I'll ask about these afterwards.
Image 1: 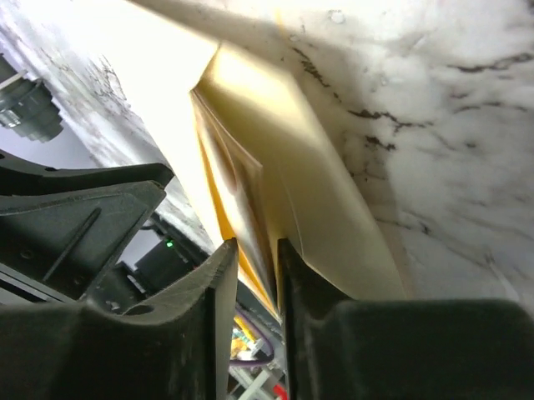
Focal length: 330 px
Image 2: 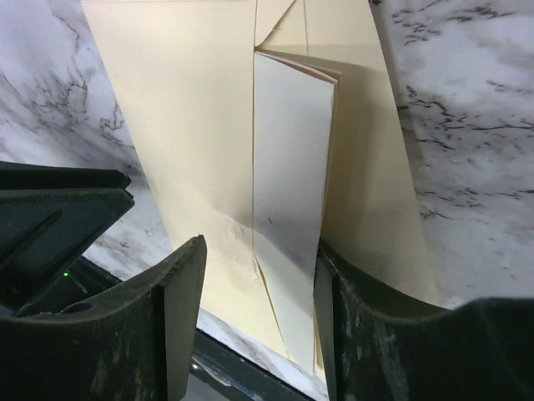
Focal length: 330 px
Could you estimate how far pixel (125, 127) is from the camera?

183 mm

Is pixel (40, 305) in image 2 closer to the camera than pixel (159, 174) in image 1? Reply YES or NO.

NO

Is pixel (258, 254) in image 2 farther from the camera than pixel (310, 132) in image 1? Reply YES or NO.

YES

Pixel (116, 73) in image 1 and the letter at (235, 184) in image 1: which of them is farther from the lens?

pixel (116, 73) in image 1

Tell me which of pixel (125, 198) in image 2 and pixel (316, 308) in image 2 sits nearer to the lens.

pixel (316, 308) in image 2

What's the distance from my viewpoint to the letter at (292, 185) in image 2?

129 mm

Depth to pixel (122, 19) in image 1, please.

111 mm

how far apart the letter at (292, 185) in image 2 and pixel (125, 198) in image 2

106 mm

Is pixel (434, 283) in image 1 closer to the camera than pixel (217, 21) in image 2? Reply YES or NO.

YES

